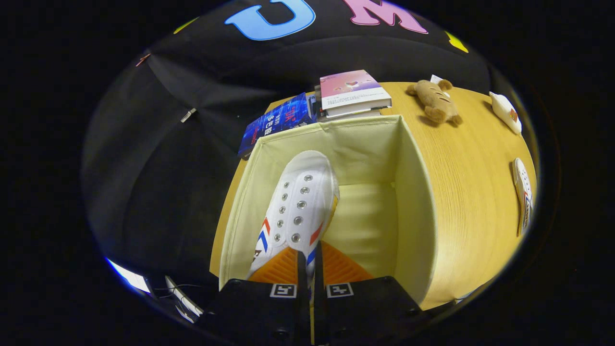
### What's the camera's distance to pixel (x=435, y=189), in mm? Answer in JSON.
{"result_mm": 238}

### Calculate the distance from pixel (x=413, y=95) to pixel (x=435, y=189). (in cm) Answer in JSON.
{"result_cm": 39.1}

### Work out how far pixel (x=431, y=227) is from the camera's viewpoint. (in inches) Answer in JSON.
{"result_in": 3.5}

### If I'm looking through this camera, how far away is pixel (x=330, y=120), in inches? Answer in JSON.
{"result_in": 13.6}

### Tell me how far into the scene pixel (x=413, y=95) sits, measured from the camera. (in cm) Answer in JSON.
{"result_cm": 38.0}

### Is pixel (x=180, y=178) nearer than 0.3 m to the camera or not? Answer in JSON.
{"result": false}

